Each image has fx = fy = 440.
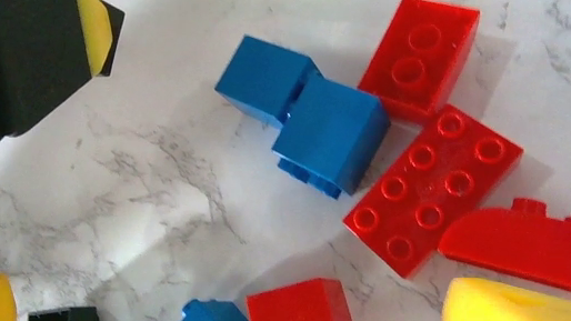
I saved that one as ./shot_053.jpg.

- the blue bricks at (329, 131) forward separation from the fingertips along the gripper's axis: 0.092 m
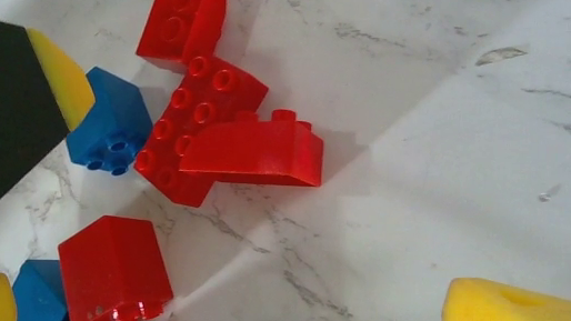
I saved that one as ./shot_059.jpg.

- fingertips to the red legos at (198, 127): 0.101 m
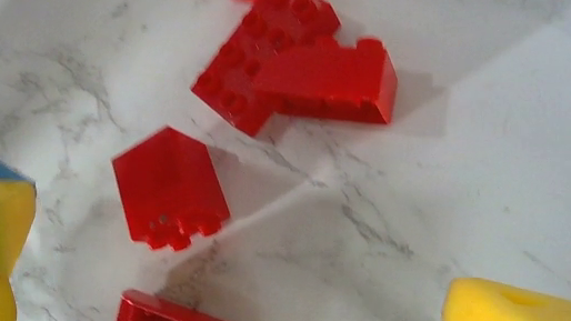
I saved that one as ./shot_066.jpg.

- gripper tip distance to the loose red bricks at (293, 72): 0.091 m
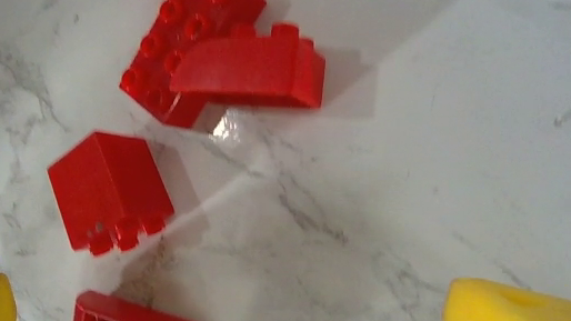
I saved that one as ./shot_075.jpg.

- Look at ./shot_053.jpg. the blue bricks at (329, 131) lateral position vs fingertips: Right by 0.040 m
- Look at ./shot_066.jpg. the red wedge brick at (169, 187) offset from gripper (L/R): Left by 0.024 m
